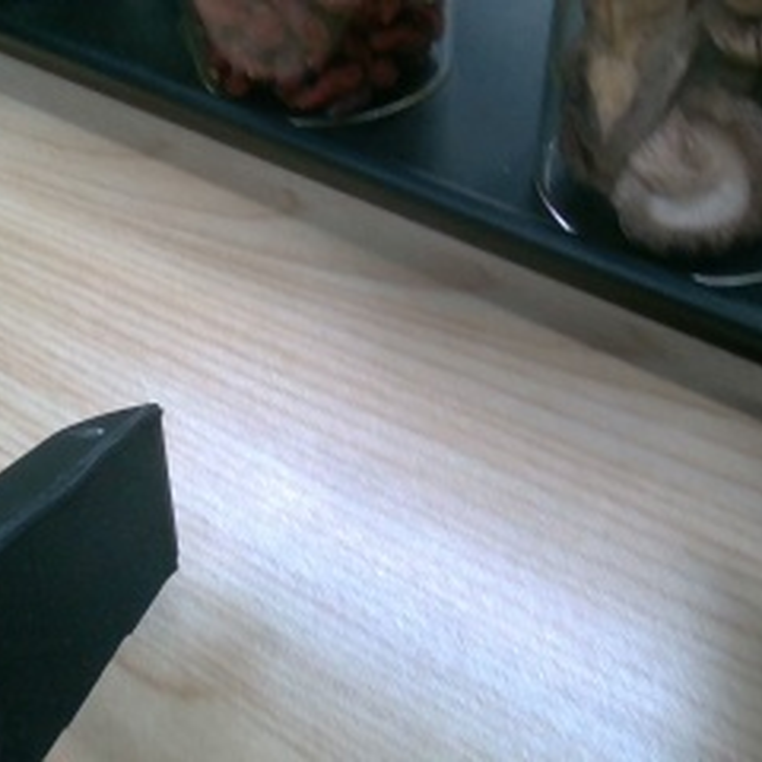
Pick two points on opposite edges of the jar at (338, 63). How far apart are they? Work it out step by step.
Actual span ≈ 6.0 cm
Edge pixels: (198, 63), (449, 63)
Span in the image = 449 - 198 = 251 px
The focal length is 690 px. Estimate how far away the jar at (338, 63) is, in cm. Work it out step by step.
Distance from the camera = focal length × actual span / span in the image = 690 × 6.0 / 251 = 16.5 cm
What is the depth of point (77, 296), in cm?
14.4
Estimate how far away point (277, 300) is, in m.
0.144
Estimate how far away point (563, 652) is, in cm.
10.4
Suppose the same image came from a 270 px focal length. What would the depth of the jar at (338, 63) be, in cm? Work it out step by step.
Distance from the camera = focal length × actual span / span in the image = 270 × 6.0 / 251 = 6.5 cm
